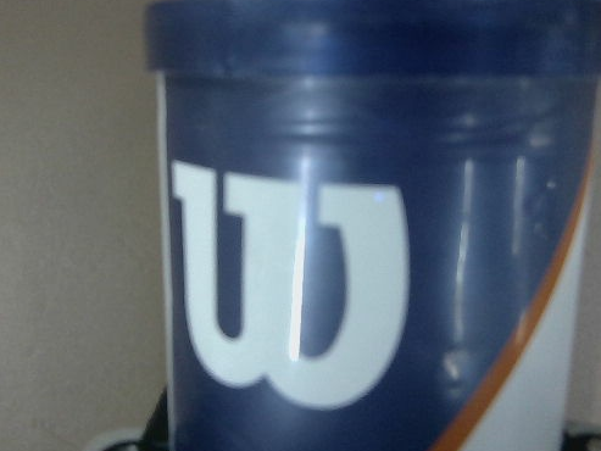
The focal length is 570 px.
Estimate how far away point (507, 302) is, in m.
0.133
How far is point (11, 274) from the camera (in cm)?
14.9
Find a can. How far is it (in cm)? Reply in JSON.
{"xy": [373, 146], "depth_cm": 11.4}
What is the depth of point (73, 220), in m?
0.147
